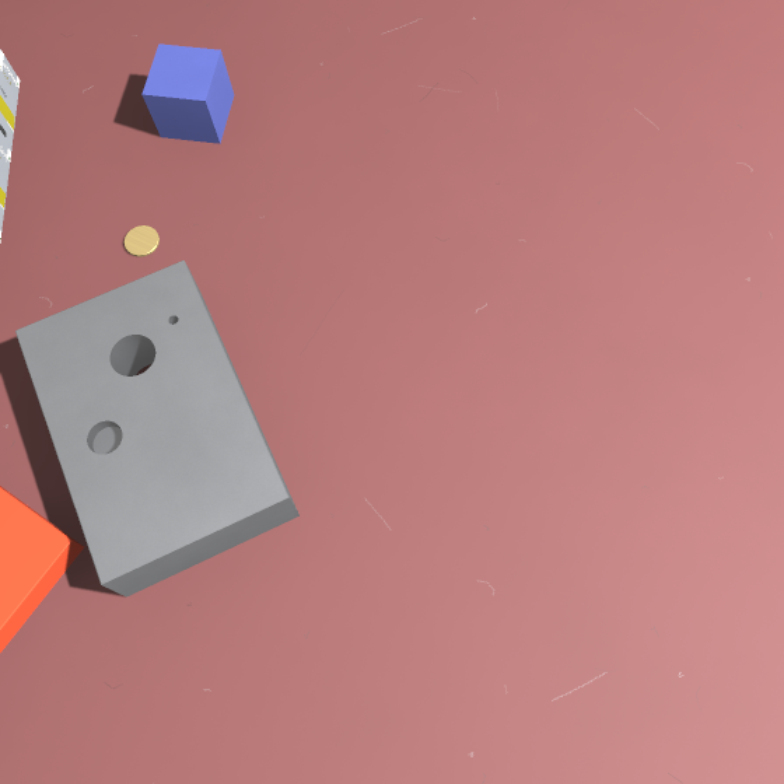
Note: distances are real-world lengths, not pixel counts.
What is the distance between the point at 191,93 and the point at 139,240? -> About 8.2 centimeters
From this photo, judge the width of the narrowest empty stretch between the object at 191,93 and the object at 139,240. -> About 5.9 centimeters
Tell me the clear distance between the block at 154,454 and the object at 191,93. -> About 9.5 centimeters
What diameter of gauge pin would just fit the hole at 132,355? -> About 2.2 centimeters
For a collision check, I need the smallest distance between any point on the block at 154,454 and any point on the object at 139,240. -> About 3.4 centimeters
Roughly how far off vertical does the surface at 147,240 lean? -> About 89°
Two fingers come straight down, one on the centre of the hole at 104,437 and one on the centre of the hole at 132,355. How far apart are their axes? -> About 4.1 centimeters
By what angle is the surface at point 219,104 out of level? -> About 90°
